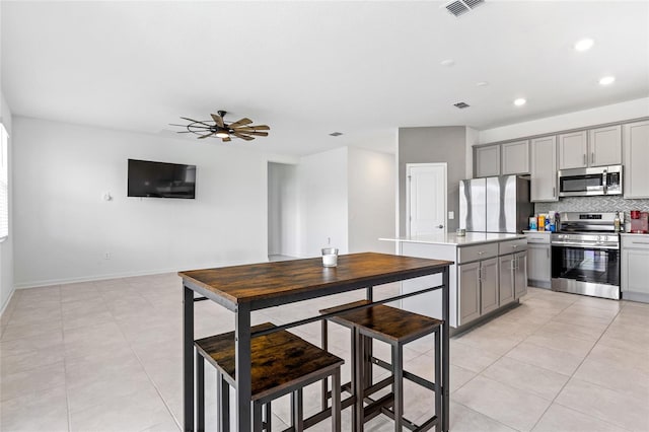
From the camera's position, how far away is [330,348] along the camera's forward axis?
279 cm

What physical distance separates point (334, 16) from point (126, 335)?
3445 mm

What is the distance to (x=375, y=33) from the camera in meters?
2.86

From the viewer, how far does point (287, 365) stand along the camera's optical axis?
4.20 ft

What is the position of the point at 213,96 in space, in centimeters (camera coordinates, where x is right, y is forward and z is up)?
(-148, 433, 159)

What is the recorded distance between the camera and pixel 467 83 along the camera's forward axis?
395 centimetres

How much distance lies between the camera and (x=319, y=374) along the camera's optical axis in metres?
1.25

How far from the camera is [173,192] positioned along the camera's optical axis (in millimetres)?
6395

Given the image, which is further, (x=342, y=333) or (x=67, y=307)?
(x=67, y=307)

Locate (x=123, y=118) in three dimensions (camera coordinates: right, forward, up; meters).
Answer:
(-3.26, 5.25, 1.58)

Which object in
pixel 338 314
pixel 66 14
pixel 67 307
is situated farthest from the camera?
pixel 67 307

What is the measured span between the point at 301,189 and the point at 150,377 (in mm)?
6749

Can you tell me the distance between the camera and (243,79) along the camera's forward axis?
3787 millimetres

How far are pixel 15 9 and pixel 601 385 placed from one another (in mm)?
5045

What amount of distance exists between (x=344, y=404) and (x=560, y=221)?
5134mm

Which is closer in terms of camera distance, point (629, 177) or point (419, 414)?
point (419, 414)

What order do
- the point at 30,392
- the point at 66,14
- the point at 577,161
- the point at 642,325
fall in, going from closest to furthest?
the point at 30,392
the point at 66,14
the point at 642,325
the point at 577,161

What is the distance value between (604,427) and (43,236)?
7068 millimetres

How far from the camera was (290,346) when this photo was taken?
1.45m

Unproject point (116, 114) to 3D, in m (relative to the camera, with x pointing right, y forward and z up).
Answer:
(-3.24, 5.04, 1.58)

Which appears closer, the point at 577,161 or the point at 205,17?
the point at 205,17

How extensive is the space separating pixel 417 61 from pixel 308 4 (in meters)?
1.42

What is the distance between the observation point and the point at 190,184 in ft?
21.8
